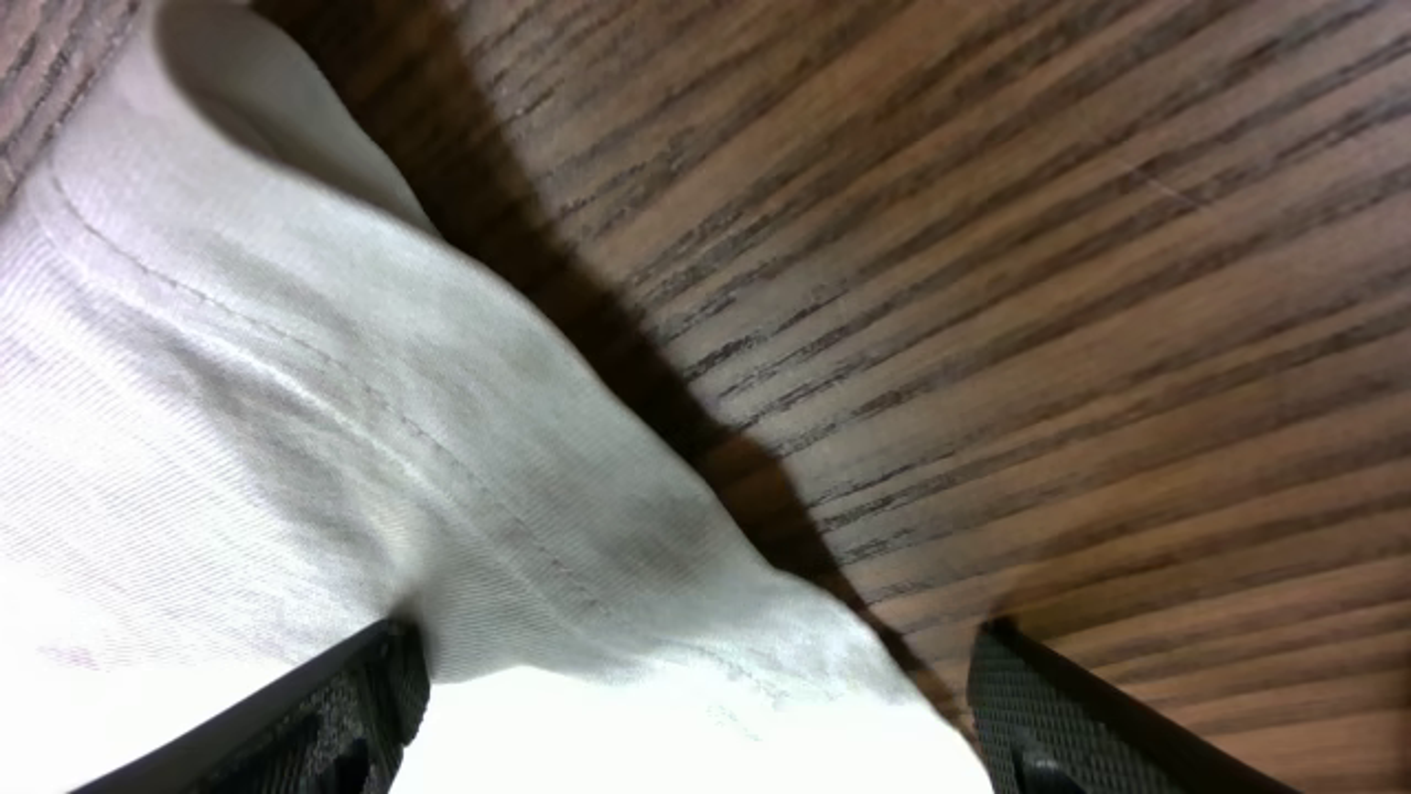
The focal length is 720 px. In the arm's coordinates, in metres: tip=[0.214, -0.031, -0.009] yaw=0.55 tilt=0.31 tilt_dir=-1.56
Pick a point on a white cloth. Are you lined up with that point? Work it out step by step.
White cloth: pixel (320, 448)
Spot straight below the gripper: (697, 657)
Gap right in the picture: about -0.040 m
Gap up in the picture: about 0.035 m
Picture right, in the arm's axes = (cos(yaw), sin(yaw)) = (cos(0.55), sin(0.55)) = (0.853, 0.523)
Picture up, in the arm's axes = (-sin(yaw), cos(yaw)) = (-0.523, 0.853)
Move = gap right * picture right + gap up * picture up = -0.040 * (0.853, 0.523) + 0.035 * (-0.523, 0.853) = (-0.052, 0.009) m
Target = tip + move = (0.214, -0.031) + (-0.052, 0.009) = (0.162, -0.022) m
Distance to move = sqrt((-0.052)^2 + 0.009^2) = 0.053 m
Lined up (within 0.02 m)? 0.053 >= 0.02, so no
